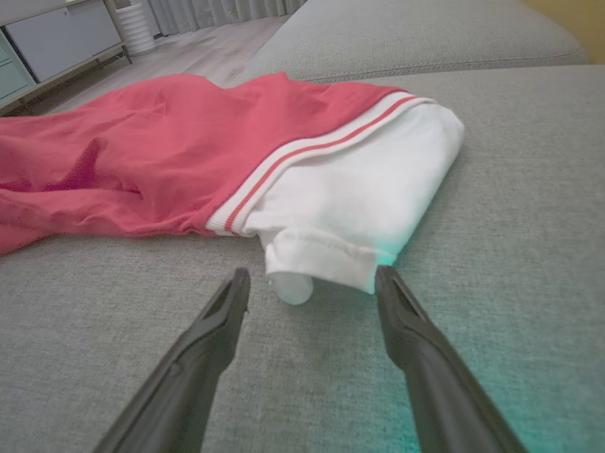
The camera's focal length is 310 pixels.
Taking the surface at (380, 192) as the reference, how far behind it is the surface at (554, 106) in depth?
Answer: Just about 6.4 cm.
Taking the surface at (579, 299) as the reference, how far behind it is the surface at (201, 50) in depth?
Answer: Just about 243.1 cm.
Taking the surface at (340, 164) as the reference, how far behind it is the surface at (546, 78) in depth?
Answer: Just about 9.3 cm.
Check whether the distance from the camera to the surface at (573, 218) exceeds 30 cm.
Answer: no
Please determine how far apart the surface at (579, 299) and the surface at (546, 78) are.
Answer: It comes to 23.0 cm.
